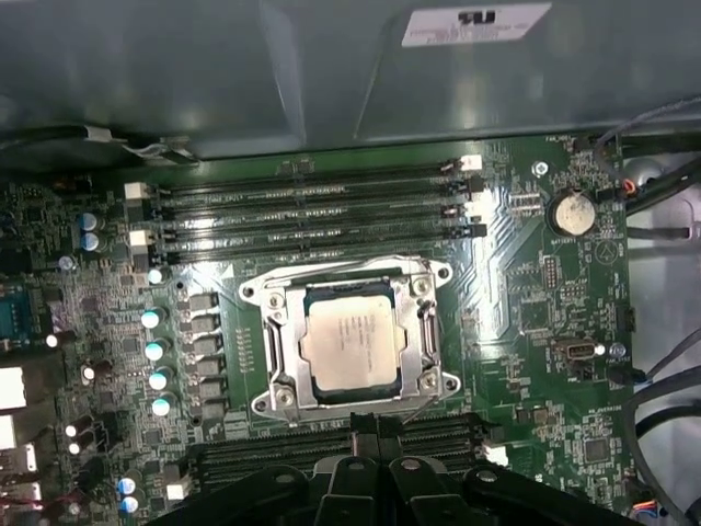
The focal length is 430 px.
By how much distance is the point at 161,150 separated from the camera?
18.6cm

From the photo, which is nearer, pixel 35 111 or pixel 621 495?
pixel 35 111

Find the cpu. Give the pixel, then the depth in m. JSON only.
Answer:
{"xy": [351, 349], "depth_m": 0.207}

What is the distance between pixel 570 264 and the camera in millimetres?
220

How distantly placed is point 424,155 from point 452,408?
128 mm

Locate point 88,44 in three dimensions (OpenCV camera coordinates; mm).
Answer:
(-61, -52, 100)

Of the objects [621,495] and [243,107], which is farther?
[621,495]

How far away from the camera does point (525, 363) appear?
0.22 meters

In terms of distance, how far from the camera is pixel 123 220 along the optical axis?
0.20 meters

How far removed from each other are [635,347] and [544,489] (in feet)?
0.59

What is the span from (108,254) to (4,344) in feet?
0.20

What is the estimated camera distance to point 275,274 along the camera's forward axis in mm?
210

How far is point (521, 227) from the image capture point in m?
0.22

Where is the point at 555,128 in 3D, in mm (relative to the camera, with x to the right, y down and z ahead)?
(100, -68, 209)

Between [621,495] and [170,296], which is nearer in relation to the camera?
[170,296]

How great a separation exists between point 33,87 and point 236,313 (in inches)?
4.76

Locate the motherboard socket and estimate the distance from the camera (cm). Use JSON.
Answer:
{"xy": [280, 340], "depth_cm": 20.7}

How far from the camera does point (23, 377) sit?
17.8 centimetres

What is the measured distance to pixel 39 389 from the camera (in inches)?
7.39
